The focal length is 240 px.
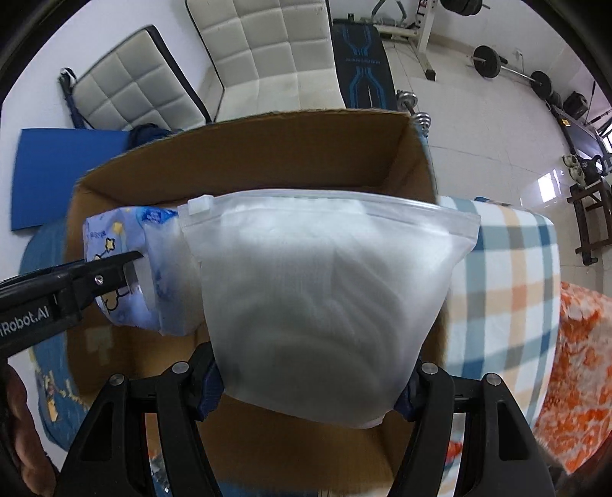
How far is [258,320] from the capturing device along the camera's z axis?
7.8 cm

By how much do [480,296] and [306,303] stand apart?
22.5 cm

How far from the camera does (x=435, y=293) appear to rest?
68 millimetres

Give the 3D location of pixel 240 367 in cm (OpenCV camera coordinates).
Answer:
(-2.4, 4.1, 8.2)

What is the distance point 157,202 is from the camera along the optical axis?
0.797 ft

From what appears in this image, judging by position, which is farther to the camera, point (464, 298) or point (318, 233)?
point (464, 298)

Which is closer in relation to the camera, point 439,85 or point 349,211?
point 349,211

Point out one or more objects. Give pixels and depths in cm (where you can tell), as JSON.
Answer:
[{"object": "blue pack", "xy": [141, 234]}, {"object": "orange-white fabric", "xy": [581, 367]}, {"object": "frosted white zip bag", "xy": [325, 291], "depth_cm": 7.3}, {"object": "plaid blanket", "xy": [509, 291]}]

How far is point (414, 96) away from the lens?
89.0cm

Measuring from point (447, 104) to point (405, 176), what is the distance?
1.40 metres

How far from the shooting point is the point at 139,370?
23.7cm

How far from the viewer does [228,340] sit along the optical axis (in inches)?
3.21

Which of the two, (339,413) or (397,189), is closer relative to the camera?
(339,413)

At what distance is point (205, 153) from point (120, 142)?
68.8 centimetres

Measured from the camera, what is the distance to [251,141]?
0.15m

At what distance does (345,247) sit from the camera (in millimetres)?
71

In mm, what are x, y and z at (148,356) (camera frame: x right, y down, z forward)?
(-201, 125, 236)

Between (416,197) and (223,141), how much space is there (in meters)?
0.14
